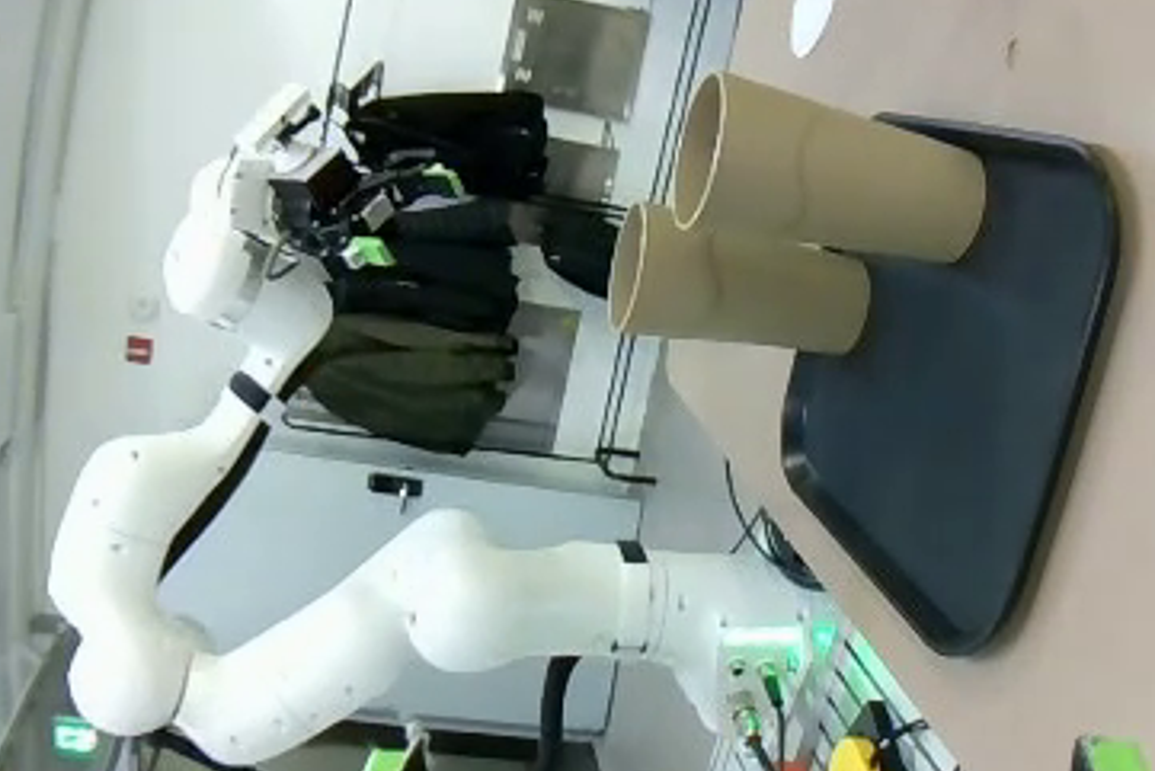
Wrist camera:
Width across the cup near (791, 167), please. ~69 millimetres
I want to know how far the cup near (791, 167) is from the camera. ~571 millimetres
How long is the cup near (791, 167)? ~170 millimetres
